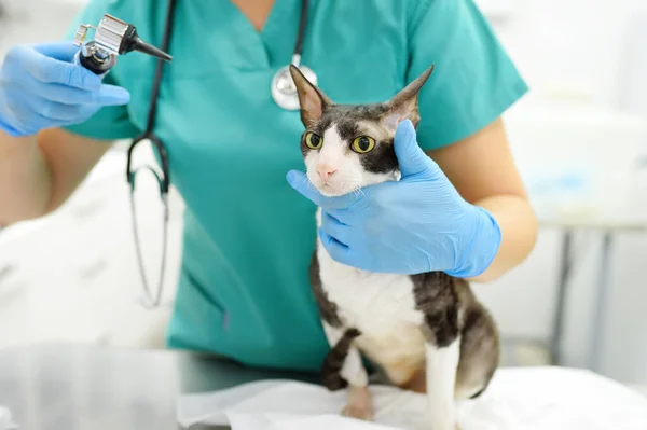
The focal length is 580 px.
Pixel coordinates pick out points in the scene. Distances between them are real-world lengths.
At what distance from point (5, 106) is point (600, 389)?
83cm

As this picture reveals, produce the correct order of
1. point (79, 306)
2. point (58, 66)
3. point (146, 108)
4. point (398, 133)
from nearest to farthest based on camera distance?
point (398, 133) < point (58, 66) < point (146, 108) < point (79, 306)

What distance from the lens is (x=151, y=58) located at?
31.0 inches

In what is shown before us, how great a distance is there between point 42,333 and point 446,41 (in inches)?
49.7

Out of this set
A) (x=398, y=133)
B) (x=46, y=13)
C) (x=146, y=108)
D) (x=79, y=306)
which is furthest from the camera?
(x=46, y=13)

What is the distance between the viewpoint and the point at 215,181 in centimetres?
77

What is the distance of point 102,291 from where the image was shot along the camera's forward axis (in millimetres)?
1646

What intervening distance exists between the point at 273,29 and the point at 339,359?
0.43 metres

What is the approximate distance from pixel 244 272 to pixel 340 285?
0.27m

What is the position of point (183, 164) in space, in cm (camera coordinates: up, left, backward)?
(7, 18, -77)

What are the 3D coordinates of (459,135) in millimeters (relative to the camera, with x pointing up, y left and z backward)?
(95, -162, -692)

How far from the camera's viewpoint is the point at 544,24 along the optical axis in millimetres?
1985

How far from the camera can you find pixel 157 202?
1.38 meters

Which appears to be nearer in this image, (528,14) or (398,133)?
(398,133)

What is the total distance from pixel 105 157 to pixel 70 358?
335mm

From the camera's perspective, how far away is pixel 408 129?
0.50m

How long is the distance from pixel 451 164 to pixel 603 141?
114 cm

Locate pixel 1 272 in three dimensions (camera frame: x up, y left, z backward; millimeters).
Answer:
(-125, 703, -1275)

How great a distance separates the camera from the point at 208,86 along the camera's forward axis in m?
0.77

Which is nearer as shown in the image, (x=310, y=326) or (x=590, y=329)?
(x=310, y=326)

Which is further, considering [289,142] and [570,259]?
[570,259]

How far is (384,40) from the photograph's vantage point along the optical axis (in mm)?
708

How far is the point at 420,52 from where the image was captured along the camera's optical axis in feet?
2.29
